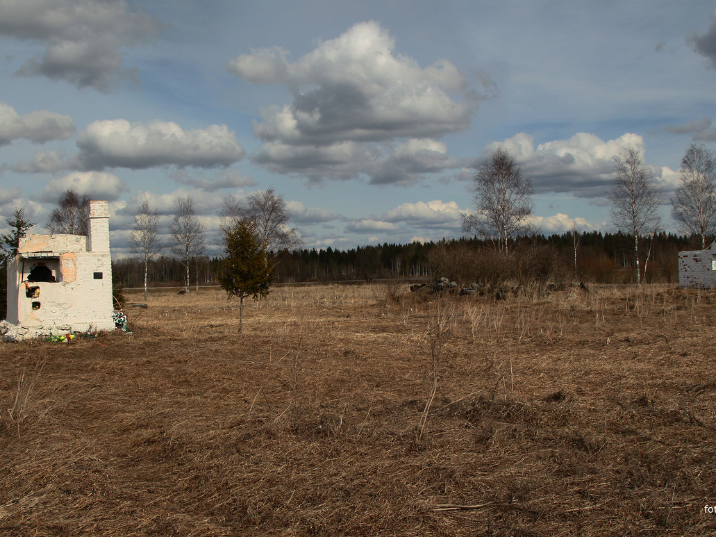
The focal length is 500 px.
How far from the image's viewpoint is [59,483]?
431 centimetres

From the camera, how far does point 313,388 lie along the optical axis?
7664mm

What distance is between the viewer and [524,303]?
19683 millimetres

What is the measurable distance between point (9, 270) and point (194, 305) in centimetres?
1392

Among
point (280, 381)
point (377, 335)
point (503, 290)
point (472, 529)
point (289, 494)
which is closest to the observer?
point (472, 529)

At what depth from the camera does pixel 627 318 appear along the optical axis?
14.3 meters

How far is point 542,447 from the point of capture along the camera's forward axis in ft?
15.4

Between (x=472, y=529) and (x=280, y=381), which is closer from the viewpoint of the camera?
(x=472, y=529)

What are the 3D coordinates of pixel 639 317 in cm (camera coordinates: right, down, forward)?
(793, 137, 1391)

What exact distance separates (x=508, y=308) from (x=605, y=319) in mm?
4632

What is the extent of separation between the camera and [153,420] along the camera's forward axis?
20.2 feet

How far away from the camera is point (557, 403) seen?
610 centimetres

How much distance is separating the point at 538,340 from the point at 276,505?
8921 mm

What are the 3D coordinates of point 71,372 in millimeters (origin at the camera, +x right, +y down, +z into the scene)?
(-5228, 1910, 9373)

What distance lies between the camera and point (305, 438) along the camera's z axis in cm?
522

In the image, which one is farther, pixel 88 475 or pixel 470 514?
pixel 88 475

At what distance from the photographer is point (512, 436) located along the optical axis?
5052 millimetres

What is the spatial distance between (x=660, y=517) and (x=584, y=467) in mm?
829

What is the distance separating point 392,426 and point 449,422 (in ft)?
2.12

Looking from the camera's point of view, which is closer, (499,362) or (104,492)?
(104,492)

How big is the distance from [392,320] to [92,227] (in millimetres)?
9235

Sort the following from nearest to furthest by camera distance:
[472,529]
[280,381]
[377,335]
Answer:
[472,529] → [280,381] → [377,335]

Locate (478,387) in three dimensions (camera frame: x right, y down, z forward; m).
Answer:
(1.74, 1.72, 7.19)
